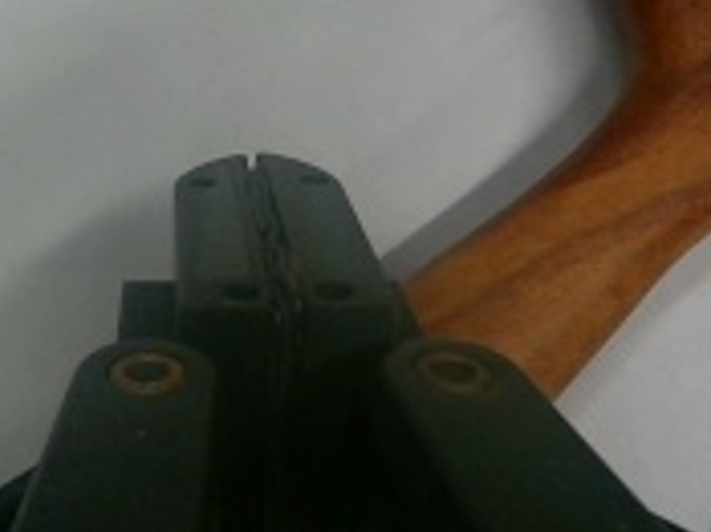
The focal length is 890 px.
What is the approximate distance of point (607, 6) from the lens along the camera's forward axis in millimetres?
133

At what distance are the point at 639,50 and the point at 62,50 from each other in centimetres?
7.8

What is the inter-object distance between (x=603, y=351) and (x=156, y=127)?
66 mm

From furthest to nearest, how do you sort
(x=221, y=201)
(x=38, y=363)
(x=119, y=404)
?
(x=38, y=363) → (x=221, y=201) → (x=119, y=404)

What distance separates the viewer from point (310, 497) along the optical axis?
8.3cm

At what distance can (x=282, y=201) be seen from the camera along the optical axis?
9.3 cm

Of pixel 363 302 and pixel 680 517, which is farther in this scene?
pixel 680 517

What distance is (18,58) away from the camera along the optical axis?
0.411 ft

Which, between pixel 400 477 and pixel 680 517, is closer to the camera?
pixel 400 477

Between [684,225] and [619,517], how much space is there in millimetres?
50

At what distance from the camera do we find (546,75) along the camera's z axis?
131 mm

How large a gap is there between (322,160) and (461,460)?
0.067m

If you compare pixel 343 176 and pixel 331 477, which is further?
pixel 343 176

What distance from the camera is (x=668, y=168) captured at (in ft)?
0.340

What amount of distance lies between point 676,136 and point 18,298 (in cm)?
8.5

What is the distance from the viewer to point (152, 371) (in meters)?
0.072

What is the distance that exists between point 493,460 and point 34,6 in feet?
0.326

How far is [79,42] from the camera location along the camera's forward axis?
126 mm

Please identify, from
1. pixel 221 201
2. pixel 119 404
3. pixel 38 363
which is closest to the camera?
pixel 119 404

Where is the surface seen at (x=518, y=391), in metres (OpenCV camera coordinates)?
(0.012, 0.010, 0.075)

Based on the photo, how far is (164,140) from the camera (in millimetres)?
125

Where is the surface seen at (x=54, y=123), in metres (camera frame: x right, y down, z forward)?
(-0.044, -0.021, 0.124)

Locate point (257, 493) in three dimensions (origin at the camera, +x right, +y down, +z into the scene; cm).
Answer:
(-0.9, 2.1, 8.2)
